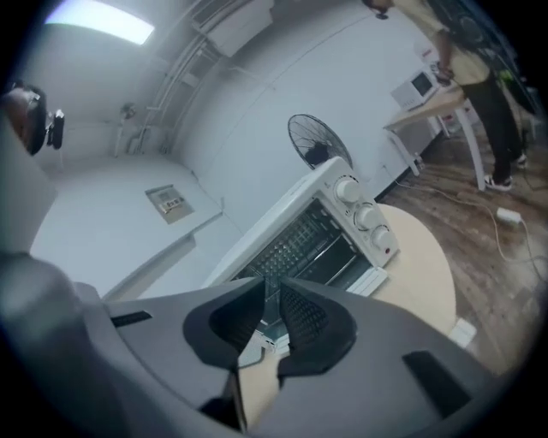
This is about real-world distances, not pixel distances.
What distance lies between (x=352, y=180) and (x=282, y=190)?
152.7 cm

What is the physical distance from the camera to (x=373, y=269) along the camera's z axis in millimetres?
232

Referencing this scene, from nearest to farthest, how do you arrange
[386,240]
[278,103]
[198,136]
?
1. [386,240]
2. [278,103]
3. [198,136]

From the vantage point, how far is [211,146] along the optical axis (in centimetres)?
174.3

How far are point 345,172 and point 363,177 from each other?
5.317 feet

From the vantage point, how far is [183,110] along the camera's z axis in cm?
147.1

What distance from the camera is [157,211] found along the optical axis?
1203 millimetres

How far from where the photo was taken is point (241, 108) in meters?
1.449

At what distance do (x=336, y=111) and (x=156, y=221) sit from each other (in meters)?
2.435

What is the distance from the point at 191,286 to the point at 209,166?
1706 mm

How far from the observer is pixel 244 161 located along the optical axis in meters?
1.699

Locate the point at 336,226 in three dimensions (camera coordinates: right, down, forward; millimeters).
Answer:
(132, 19, 247)

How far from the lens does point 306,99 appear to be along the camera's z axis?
1.234 metres

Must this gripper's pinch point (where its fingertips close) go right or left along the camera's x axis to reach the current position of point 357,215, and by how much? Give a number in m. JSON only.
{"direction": "right", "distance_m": 0.159}

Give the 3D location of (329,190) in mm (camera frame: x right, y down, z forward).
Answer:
(94, -44, 201)

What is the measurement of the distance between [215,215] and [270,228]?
1.840m

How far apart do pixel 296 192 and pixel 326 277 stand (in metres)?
0.243

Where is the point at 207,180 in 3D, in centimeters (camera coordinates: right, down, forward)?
(-105.8, -58.9, 194.7)

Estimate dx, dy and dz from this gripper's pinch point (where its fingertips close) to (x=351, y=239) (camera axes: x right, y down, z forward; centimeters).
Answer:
(16.6, -0.8, 12.8)

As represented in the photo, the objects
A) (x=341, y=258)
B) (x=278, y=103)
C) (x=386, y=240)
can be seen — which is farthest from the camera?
(x=278, y=103)

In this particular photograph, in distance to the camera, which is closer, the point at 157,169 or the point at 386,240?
the point at 386,240

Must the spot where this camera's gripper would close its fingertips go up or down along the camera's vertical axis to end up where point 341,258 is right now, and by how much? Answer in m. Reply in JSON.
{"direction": "down", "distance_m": 0.057}

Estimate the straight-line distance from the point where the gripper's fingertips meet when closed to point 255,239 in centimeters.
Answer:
11.1

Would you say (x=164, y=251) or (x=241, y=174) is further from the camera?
(x=241, y=174)

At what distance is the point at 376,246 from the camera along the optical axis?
217 mm

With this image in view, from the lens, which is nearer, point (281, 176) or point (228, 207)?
point (281, 176)

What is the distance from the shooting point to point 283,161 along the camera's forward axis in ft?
5.151
